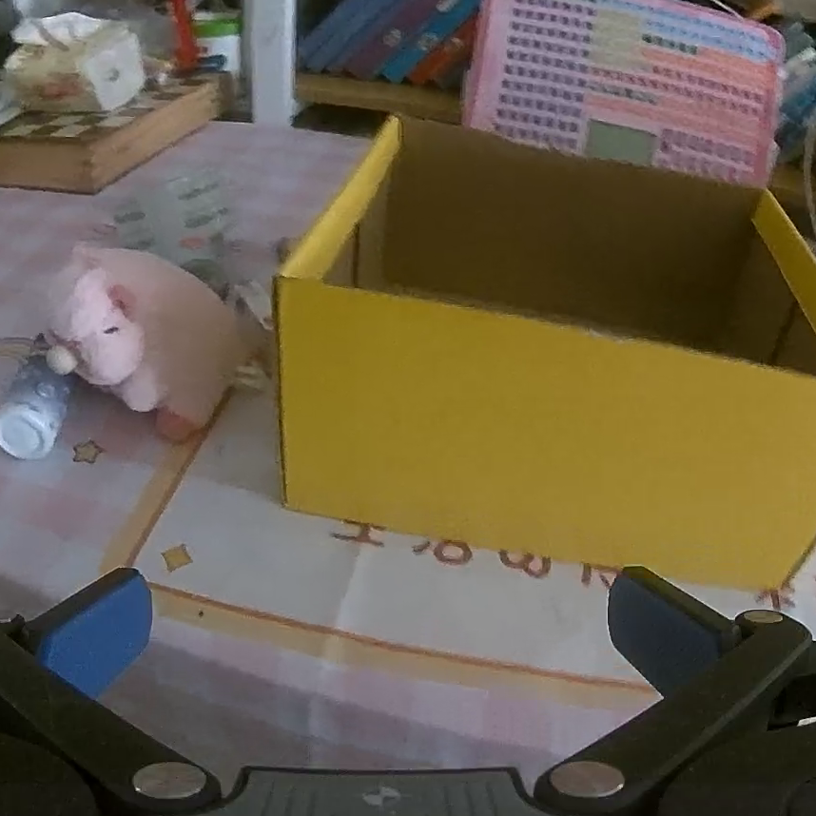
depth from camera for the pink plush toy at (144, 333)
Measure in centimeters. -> It's about 31 cm away.
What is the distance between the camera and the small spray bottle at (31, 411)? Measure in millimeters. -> Roughly 317 mm from the viewpoint.
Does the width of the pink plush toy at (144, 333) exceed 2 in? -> Yes.
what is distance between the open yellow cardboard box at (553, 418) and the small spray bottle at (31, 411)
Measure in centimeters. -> My estimate is 24 cm.
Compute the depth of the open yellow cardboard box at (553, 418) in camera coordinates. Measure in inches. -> Around 10 in.
